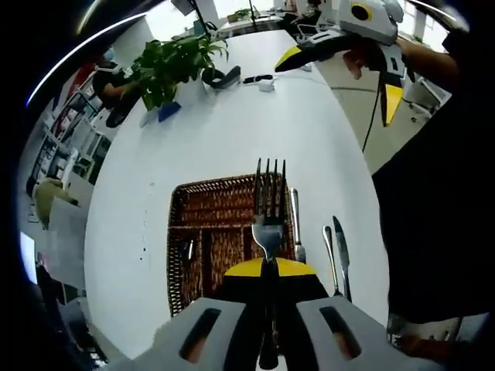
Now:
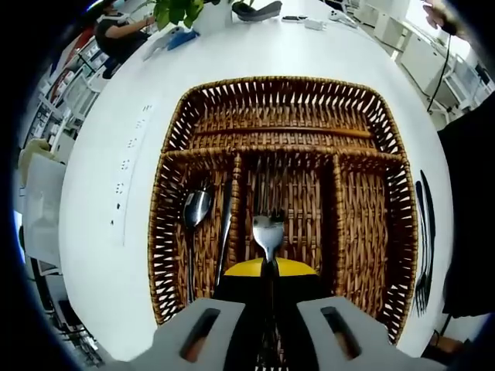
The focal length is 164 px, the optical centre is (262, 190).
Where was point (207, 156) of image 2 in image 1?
[190, 229]
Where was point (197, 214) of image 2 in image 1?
[190, 254]
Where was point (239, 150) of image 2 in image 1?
[201, 228]
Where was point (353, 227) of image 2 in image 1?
hidden
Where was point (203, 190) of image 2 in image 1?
[191, 243]
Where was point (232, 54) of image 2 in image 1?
[202, 139]
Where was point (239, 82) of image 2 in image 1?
[200, 184]
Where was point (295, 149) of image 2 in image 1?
[223, 227]
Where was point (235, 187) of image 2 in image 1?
[201, 244]
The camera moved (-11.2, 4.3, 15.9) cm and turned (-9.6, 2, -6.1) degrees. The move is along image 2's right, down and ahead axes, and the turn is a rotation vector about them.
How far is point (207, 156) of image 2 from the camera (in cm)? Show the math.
In image 1: (190, 229)
Lens distortion: too large to triangulate
Depth ≈ 14.3 cm
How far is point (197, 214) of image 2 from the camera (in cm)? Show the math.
In image 1: (190, 254)
Lens distortion: too large to triangulate
Depth ≈ 16.0 cm
